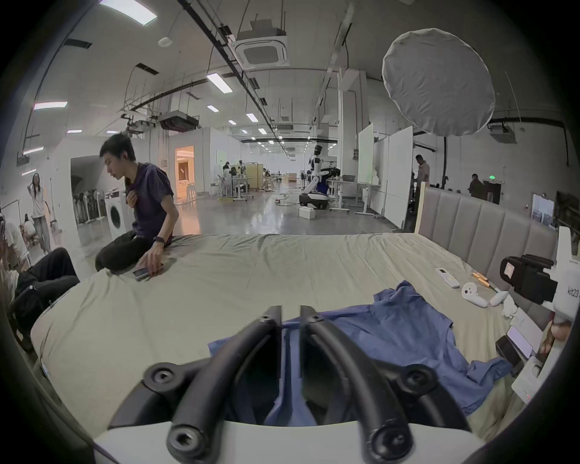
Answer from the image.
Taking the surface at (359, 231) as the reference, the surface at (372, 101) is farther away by two hundred twenty-six centimetres.
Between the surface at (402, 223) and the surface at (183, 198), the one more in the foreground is the surface at (402, 223).
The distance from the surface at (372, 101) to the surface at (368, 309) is seven hundred fifty-one centimetres.
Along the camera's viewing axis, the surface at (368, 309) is forty-one centimetres out.
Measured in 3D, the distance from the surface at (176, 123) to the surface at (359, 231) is seven hundred eight centimetres.
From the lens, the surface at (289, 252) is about seventy-nine centimetres away.
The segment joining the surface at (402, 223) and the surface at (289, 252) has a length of two hundred fifty-one centimetres.
